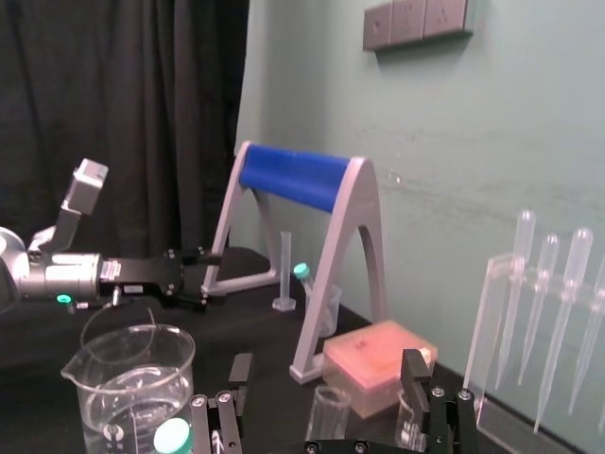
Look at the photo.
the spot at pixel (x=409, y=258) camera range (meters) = 0.88
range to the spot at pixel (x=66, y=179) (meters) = 1.13
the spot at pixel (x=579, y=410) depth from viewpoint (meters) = 0.60
